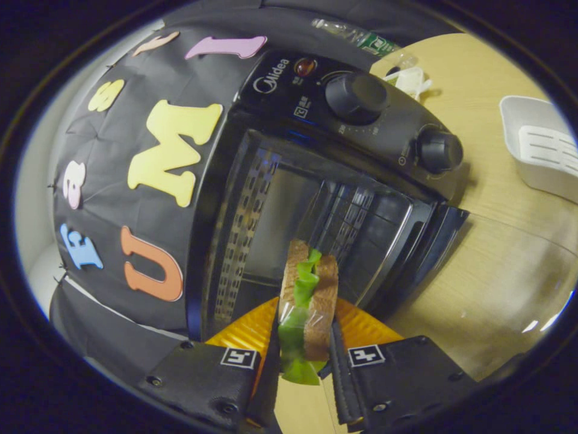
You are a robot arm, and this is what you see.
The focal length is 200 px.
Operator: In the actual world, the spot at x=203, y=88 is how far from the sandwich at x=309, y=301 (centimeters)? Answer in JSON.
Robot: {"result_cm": 65.4}
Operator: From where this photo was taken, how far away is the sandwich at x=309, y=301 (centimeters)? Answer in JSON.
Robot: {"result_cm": 9.9}
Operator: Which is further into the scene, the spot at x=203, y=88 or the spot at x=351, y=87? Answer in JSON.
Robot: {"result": "spot at x=203, y=88"}
